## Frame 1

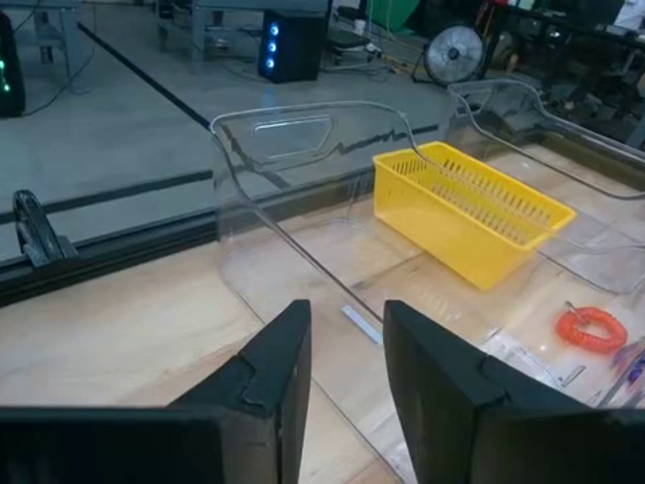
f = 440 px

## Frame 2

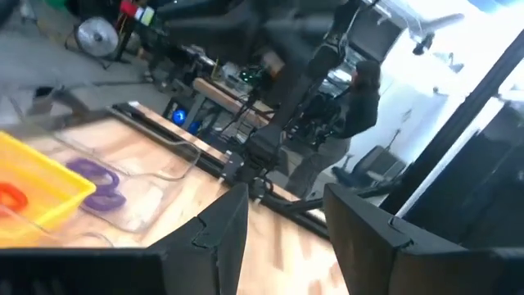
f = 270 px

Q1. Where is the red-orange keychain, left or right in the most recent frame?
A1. left

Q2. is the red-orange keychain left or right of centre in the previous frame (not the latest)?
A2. right

